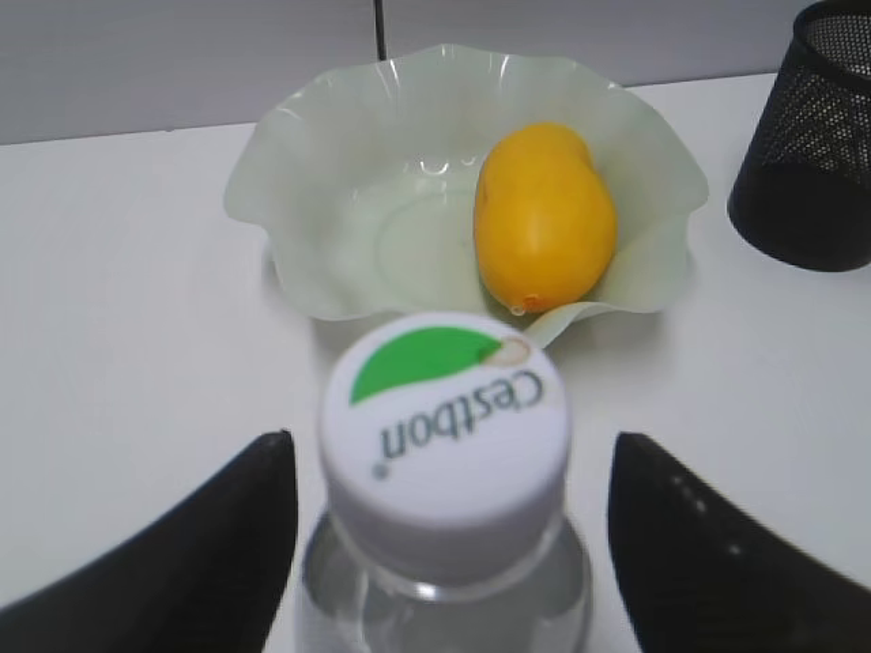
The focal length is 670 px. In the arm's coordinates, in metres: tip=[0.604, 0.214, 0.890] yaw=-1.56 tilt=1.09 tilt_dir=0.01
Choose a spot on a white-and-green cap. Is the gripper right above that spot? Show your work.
White-and-green cap: pixel (447, 415)
Going straight down, the gripper lands at: (450, 500)
Error right in the picture ≈ -0.002 m
Error up in the picture ≈ -0.007 m, after correcting for the viewing angle (in raw pixels, the point is above the landing spot)
Picture right, in the arm's axes = (cos(yaw), sin(yaw)) = (cos(-1.56), sin(-1.56)) = (0.011, -1.000)
Picture up, in the arm's axes = (-sin(yaw), cos(yaw)) = (1.000, 0.011)
Move = error right * picture right + error up * picture up = -0.002 * (0.011, -1.000) + (-0.007) * (1.000, 0.011) = (-0.007, 0.002) m
Target = tip + move = (0.604, 0.214) + (-0.007, 0.002) = (0.597, 0.216) m
Length of the move = sqrt((-0.007)^2 + 0.002^2) = 0.007 m
Lined up (within 0.02 m)? 0.007 < 0.02, so yes
